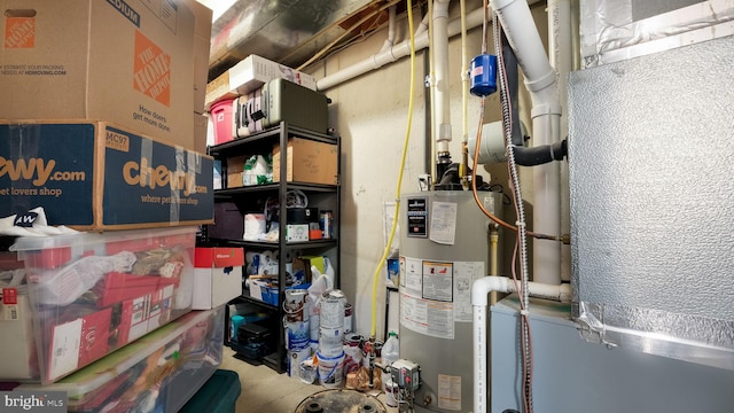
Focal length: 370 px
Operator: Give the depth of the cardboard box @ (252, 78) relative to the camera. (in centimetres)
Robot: 178
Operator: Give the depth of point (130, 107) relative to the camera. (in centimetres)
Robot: 78
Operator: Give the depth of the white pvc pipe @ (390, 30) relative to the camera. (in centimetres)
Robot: 173
